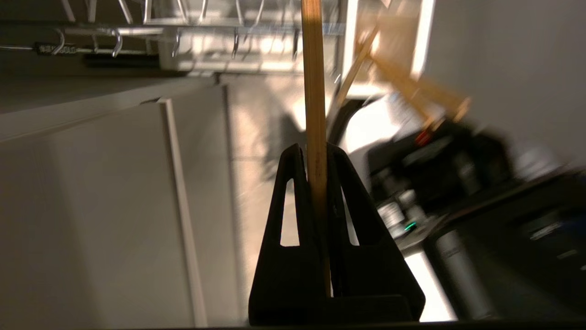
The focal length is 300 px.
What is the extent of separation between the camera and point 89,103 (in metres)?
0.32
